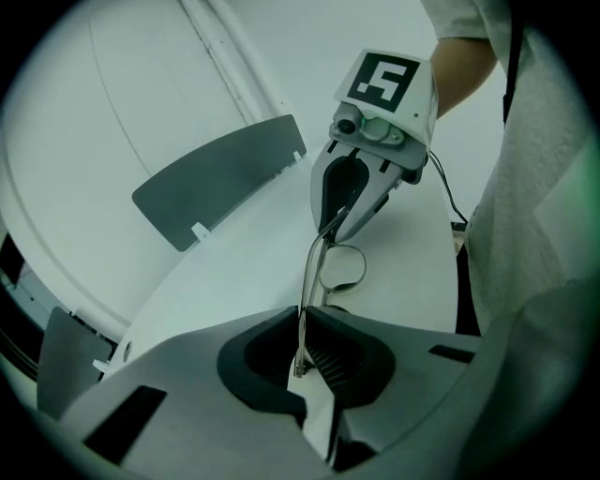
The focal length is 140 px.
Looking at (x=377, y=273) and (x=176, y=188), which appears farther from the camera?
(x=176, y=188)

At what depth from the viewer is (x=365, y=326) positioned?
0.215 feet

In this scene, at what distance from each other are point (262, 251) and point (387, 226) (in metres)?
0.21

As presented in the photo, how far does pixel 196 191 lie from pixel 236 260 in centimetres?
30.6

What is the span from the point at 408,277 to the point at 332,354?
114 millimetres

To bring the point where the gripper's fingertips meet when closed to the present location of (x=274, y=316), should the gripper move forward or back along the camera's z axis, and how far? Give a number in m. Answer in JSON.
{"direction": "back", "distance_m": 0.018}

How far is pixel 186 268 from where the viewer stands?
0.34 metres

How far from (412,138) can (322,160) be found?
0.10 meters

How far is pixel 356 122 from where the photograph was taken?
107mm

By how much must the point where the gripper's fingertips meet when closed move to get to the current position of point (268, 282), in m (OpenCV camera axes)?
(-0.053, 0.009, 0.084)

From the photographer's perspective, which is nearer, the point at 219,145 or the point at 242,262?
the point at 242,262

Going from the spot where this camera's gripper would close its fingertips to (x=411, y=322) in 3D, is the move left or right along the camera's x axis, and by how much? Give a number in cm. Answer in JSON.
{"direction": "right", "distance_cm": 9.0}

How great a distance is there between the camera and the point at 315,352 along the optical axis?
8.3 centimetres

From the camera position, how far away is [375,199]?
0.13 metres

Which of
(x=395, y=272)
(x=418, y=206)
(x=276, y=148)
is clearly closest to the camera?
(x=395, y=272)

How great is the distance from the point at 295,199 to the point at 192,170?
348 millimetres

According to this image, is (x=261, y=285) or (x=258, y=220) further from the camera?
(x=258, y=220)

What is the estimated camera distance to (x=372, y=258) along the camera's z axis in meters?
0.16

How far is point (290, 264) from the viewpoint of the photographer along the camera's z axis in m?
0.20

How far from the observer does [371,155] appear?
0.407 feet

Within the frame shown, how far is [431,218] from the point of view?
15.6 cm

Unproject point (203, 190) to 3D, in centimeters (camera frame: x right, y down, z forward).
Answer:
(-31.6, -15.7, 40.2)

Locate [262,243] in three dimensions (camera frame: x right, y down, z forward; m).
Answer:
(-0.075, 0.009, 0.272)

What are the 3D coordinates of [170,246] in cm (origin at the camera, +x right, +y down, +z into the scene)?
(-48.6, 2.8, 42.1)

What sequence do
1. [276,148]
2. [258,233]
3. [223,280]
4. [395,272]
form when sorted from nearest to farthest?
[395,272], [223,280], [258,233], [276,148]

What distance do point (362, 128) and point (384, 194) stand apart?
0.07m

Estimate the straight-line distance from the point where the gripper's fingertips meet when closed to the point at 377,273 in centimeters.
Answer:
8.5
